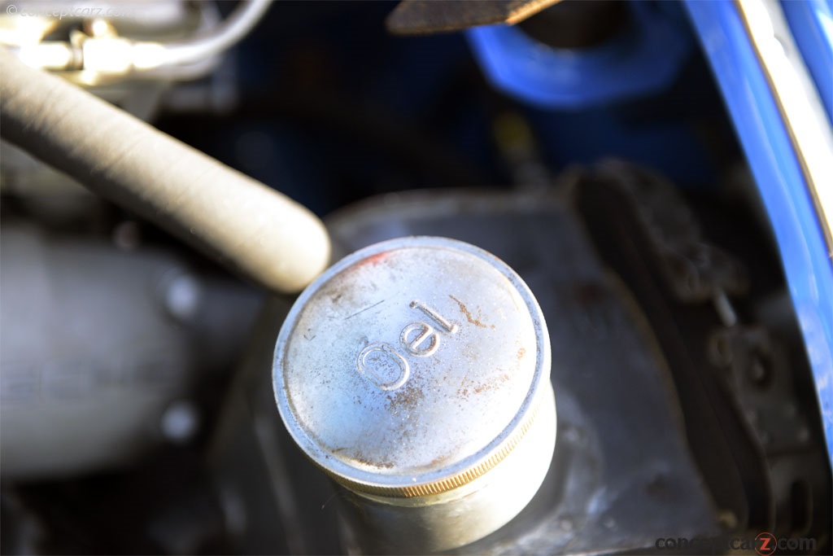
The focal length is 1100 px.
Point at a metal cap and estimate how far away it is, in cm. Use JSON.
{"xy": [413, 367], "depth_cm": 27.1}
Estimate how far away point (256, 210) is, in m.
0.301
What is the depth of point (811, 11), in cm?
30.8
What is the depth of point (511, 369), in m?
0.270
